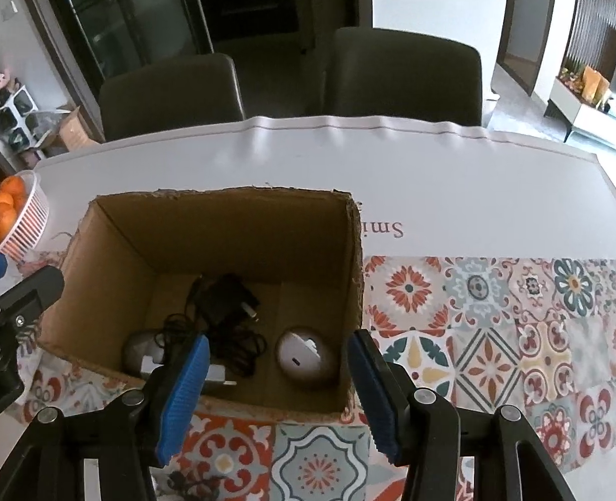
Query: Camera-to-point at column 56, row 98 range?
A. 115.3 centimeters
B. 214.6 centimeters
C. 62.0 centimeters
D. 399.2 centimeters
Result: A. 115.3 centimeters
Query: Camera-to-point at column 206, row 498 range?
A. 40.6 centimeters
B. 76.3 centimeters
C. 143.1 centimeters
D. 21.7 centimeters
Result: D. 21.7 centimeters
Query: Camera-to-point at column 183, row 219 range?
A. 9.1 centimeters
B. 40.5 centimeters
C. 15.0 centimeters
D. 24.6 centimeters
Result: D. 24.6 centimeters
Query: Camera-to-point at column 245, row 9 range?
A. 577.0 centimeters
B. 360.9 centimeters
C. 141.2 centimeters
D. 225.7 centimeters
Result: D. 225.7 centimeters
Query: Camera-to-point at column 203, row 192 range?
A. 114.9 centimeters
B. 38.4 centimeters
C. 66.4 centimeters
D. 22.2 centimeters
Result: D. 22.2 centimeters
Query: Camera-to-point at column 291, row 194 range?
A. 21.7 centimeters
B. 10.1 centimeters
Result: A. 21.7 centimeters
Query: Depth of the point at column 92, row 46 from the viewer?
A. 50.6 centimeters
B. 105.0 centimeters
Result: B. 105.0 centimeters
